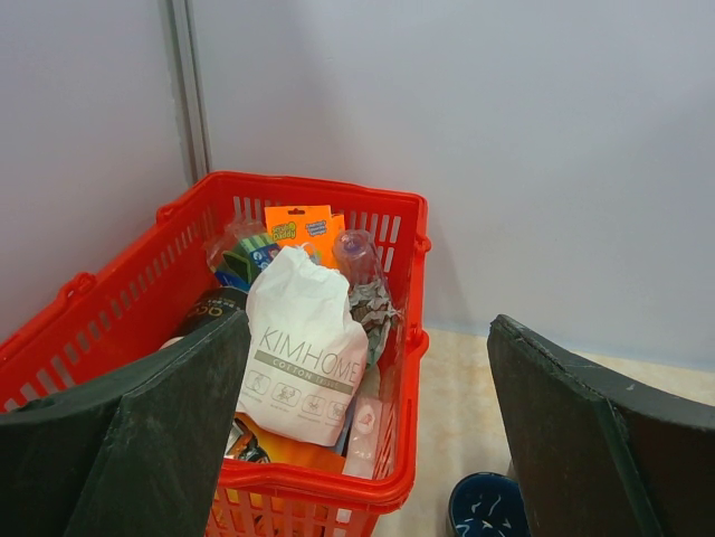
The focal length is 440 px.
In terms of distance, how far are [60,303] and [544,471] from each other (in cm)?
40.0

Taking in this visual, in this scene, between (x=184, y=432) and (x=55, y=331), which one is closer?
(x=184, y=432)

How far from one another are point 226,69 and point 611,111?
1.648ft

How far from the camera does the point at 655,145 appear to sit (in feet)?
1.807

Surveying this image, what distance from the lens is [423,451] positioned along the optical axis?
54.7 centimetres

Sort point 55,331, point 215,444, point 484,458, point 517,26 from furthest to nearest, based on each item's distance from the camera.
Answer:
point 484,458, point 517,26, point 55,331, point 215,444

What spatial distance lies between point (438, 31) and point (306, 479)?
1.653 ft

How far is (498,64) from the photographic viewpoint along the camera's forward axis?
53.0 centimetres

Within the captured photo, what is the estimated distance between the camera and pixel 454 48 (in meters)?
0.529

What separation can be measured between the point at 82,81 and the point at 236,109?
0.214 meters

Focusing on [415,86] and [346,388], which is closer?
[346,388]

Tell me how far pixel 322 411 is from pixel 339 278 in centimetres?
12.6

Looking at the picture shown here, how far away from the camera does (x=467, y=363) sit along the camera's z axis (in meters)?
0.683

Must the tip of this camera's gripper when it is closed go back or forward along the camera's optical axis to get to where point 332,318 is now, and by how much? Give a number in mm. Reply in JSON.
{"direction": "forward", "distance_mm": 249}

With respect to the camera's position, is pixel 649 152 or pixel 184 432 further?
pixel 649 152

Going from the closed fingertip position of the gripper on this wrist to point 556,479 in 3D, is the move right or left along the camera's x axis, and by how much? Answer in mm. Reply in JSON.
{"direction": "right", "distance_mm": 41}

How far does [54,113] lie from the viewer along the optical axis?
40.3 cm

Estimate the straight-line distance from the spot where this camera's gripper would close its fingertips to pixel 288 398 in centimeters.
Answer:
25.5

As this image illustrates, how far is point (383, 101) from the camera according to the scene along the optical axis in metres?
0.576

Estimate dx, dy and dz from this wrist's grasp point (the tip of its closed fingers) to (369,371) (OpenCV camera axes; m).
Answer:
(0.006, 0.101, 0.361)

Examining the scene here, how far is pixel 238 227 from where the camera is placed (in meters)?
0.598

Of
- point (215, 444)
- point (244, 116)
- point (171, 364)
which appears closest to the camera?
point (171, 364)

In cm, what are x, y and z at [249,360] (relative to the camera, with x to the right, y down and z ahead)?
(-9.9, 8.0, 38.2)

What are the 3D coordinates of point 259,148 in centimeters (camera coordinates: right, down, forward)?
(-15.2, -17.8, 64.0)

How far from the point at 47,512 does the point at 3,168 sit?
40.7cm

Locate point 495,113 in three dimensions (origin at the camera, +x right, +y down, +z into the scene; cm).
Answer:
(17.1, -20.1, 56.1)

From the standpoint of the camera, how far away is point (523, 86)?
1.768ft
